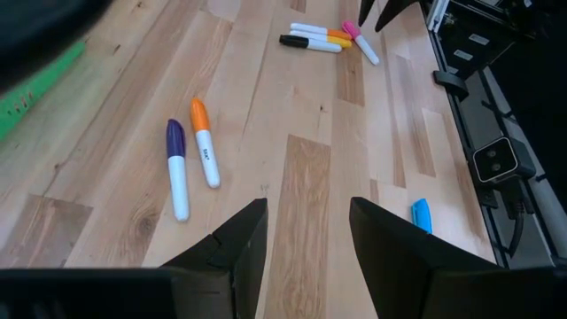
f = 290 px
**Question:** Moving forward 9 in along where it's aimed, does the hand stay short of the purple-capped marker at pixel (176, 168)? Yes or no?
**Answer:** no

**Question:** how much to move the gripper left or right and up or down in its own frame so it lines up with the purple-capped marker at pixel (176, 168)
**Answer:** left: 9.5 cm; down: 2.5 cm

